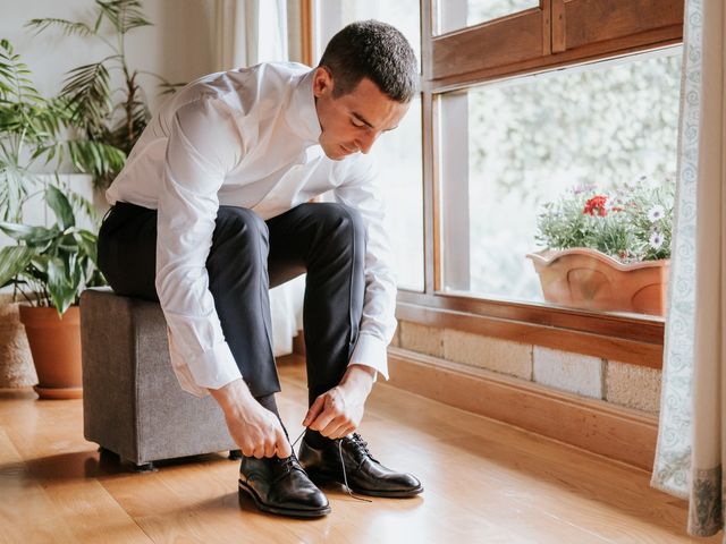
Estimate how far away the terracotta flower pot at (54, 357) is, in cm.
277.0
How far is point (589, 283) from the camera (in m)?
2.17
